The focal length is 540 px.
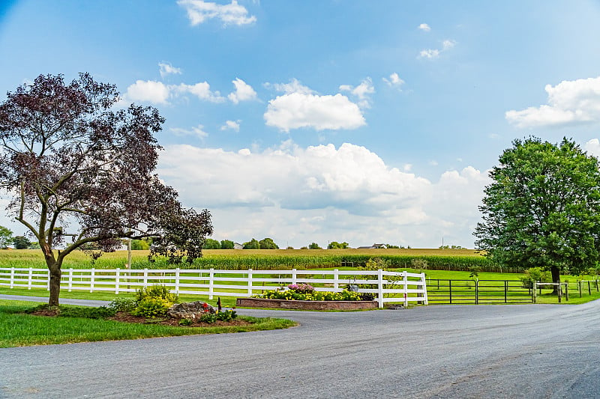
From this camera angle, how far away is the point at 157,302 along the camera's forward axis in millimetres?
13328

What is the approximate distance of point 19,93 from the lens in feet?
48.2

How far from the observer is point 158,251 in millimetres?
14703

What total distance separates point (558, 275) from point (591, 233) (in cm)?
360

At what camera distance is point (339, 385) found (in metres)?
6.18

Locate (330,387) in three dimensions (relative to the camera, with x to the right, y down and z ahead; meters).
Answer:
(0.34, 2.13, 6.07)

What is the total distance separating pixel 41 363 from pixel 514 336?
28.4 feet

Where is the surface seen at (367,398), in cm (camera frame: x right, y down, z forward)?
(71, 207, 557)

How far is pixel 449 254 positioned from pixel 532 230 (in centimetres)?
3491

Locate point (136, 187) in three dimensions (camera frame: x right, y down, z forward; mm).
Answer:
(-4401, -324, 14445)

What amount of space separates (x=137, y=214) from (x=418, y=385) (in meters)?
10.2

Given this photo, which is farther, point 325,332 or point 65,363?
point 325,332

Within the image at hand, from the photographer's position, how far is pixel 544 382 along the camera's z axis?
6.43 meters

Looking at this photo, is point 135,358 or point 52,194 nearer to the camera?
point 135,358

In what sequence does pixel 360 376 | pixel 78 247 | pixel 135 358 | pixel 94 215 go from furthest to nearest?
pixel 78 247, pixel 94 215, pixel 135 358, pixel 360 376

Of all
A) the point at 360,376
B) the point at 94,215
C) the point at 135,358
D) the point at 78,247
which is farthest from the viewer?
the point at 78,247

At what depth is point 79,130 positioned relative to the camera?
593 inches

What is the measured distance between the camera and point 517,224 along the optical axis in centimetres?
3494

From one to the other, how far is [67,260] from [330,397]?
51.5 m

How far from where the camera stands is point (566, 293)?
91.1ft

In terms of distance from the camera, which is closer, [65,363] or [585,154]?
[65,363]

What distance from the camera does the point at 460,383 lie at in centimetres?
630

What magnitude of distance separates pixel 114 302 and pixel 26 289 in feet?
75.5
